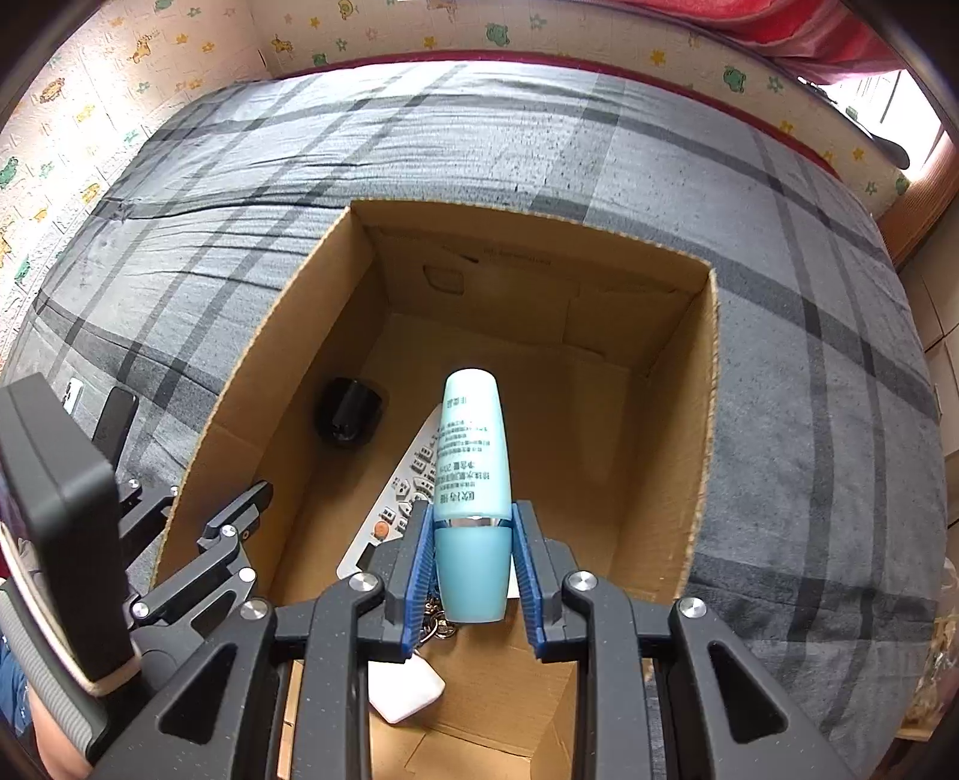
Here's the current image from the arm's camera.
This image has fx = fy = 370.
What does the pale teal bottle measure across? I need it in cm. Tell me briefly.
Around 2.4 cm across.
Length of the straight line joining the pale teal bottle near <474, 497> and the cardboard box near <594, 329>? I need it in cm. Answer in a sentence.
I get 16.5 cm.
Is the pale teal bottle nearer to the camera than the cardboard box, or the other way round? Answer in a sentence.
The pale teal bottle is in front.
